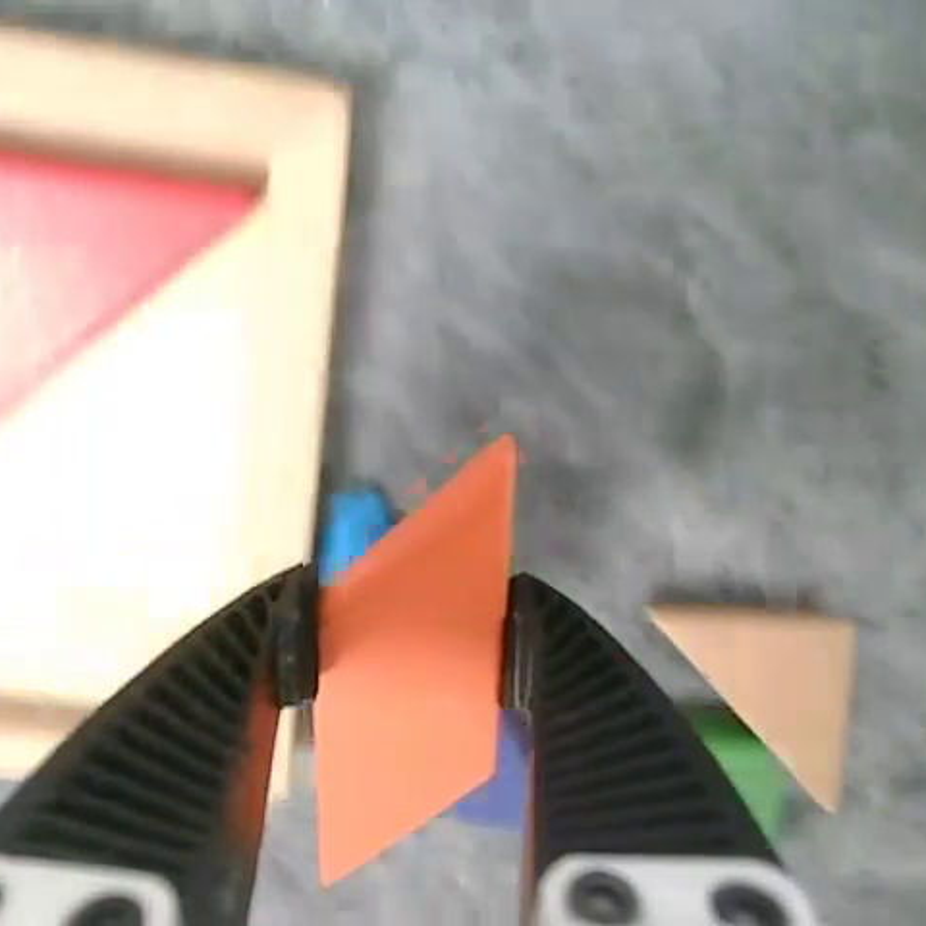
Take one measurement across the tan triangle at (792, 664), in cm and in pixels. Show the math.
Real size ≈ 2.4 cm
Opposite edges: (739, 712), (844, 619)
Apparent size = √((844 - 739)² + (712 - 619)²) = 140 px
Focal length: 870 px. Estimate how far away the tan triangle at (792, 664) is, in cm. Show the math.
Distance from the camera = focal length · real size / apparent size = 870 · 2.4 / 140 = 14.9 cm
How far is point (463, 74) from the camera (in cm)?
11.9
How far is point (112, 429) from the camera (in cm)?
13.8
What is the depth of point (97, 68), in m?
0.113
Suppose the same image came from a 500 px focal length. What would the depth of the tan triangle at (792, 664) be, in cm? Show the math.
Distance from the camera = focal length · real size / apparent size = 500 · 2.4 / 140 = 8.6 cm
